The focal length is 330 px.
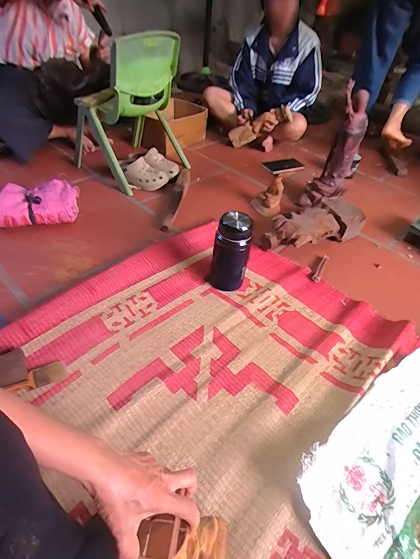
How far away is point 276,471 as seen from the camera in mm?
593

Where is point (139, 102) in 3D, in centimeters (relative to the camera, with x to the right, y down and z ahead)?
(-24.3, -61.4, 112.9)

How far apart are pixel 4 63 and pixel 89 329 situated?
105.4 cm

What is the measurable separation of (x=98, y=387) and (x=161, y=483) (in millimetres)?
339

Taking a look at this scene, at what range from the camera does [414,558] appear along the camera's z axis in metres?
0.515

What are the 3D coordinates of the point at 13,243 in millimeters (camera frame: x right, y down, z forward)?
(-575, -105, 955)

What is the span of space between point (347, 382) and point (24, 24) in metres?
1.408

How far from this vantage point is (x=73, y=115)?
1319 mm

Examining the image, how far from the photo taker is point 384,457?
618 mm

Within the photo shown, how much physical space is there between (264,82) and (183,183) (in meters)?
0.826

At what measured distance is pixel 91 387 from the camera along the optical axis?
0.674 m

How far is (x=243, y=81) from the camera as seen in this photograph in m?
1.632

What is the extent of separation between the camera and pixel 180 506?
38.3cm

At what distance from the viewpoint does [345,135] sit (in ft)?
3.622

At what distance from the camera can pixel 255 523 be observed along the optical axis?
0.528 meters

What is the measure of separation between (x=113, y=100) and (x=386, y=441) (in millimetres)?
1270

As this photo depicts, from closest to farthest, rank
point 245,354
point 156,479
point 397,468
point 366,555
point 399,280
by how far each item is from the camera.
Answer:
point 156,479 < point 366,555 < point 397,468 < point 245,354 < point 399,280

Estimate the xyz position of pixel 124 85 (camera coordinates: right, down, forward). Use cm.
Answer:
(-26.8, -61.4, 103.0)

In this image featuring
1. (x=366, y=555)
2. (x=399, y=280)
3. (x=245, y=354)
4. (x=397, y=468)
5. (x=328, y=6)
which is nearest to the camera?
(x=366, y=555)

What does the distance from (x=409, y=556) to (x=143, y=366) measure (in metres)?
0.563

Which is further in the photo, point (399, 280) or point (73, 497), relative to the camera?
point (399, 280)

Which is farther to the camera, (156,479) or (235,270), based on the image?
(235,270)

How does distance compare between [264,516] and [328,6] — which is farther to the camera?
[328,6]
